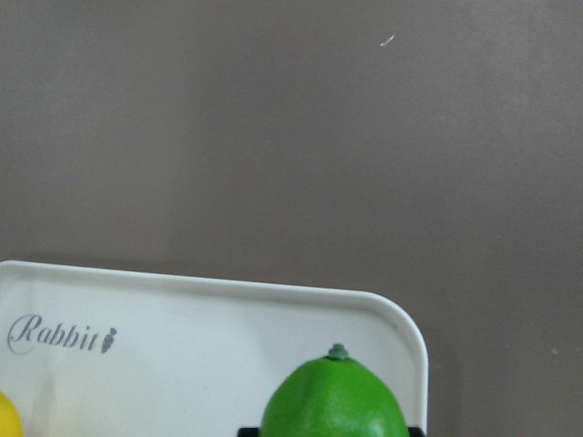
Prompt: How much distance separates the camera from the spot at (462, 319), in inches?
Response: 8.8 inches.

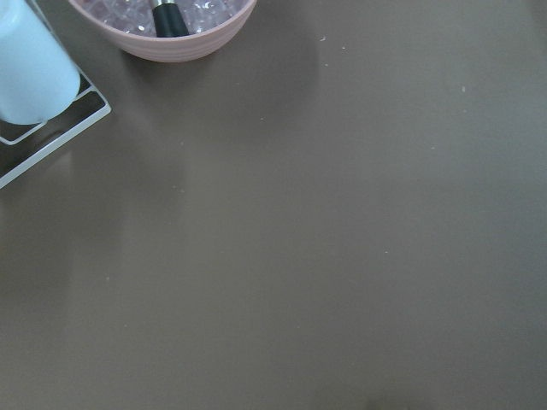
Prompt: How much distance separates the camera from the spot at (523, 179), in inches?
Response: 18.5 inches.

